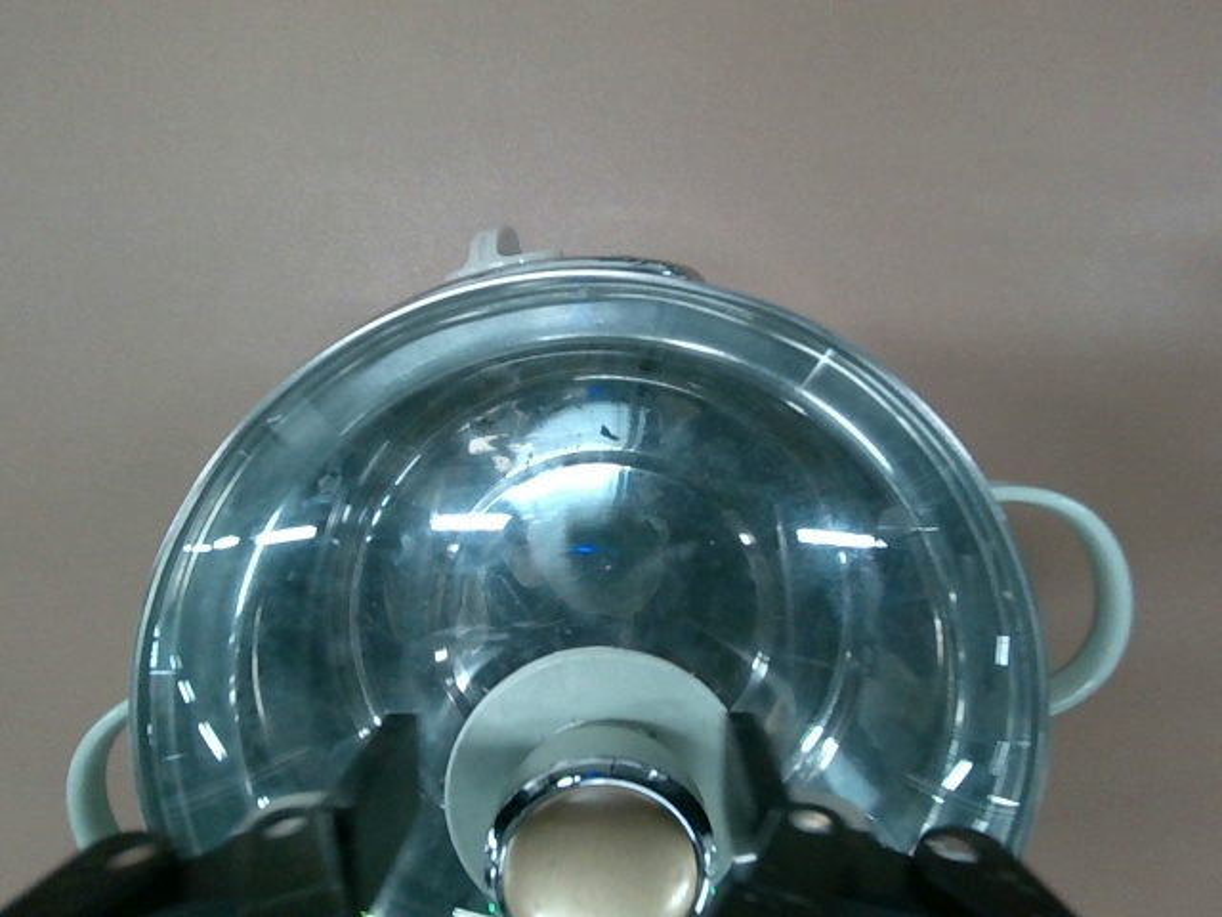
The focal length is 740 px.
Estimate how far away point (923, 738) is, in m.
0.202
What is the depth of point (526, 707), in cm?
16.5
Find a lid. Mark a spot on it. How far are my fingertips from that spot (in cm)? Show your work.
Where the fingertips would meet: at (570, 746), depth ≈ 16.4 cm
Lid: at (558, 457), depth ≈ 19.4 cm
Ahead = object depth - fingertip depth = 19.4 - 16.4 = 3.0 cm
Right of the fingertips ≈ -0.5 cm
Down from the fingertips ≈ -6.5 cm
Total distance = √(ahead² + right² + down²) = √(3.0² + (-0.5)² + (-6.5)²) = 7.2 cm
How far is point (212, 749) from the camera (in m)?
0.195
